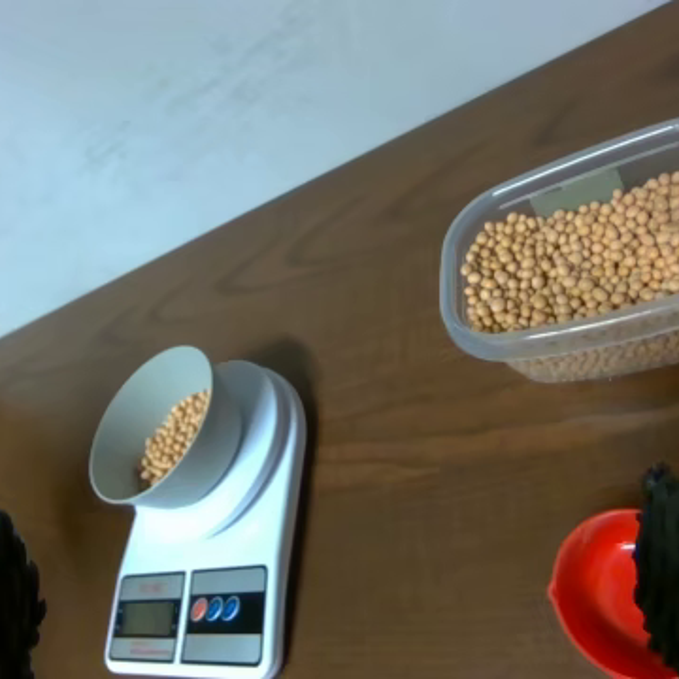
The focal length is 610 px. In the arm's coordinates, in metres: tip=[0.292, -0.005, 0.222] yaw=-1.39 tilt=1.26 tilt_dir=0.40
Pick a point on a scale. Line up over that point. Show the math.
Scale: pixel (202, 576)
Spot straight below the gripper: below the picture
Offset right in the picture ~ -0.233 m
Offset up in the picture ~ 0.126 m
Picture right, in the arm's axes = (cos(yaw), sin(yaw)) = (cos(-1.39), sin(-1.39)) = (0.180, -0.984)
Picture up, in the arm's axes = (-sin(yaw), cos(yaw)) = (0.984, 0.180)
Move = offset right * picture right + offset up * picture up = -0.233 * (0.180, -0.984) + 0.126 * (0.984, 0.180) = (0.082, 0.252) m
Goal = tip + move = (0.292, -0.005) + (0.082, 0.252) = (0.374, 0.247) m
Length of the move = sqrt(0.082**2 + 0.252**2) = 0.265 m
Lined up already (within 0.02 m)? 0.265 >= 0.02, so no
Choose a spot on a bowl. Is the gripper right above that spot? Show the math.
Bowl: pixel (174, 376)
Spot straight below the gripper: below the picture
Offset right in the picture ~ -0.237 m
Offset up in the picture ~ 0.262 m
Picture right, in the arm's axes = (cos(yaw), sin(yaw)) = (cos(-1.39), sin(-1.39)) = (0.180, -0.984)
Picture up, in the arm's axes = (-sin(yaw), cos(yaw)) = (0.984, 0.180)
Move = offset right * picture right + offset up * picture up = -0.237 * (0.180, -0.984) + 0.262 * (0.984, 0.180) = (0.215, 0.280) m
Goal = tip + move = (0.292, -0.005) + (0.215, 0.280) = (0.507, 0.275) m
Length of the move = sqrt(0.215**2 + 0.280**2) = 0.353 m
Lined up (within 0.02 m)? 0.353 >= 0.02, so no
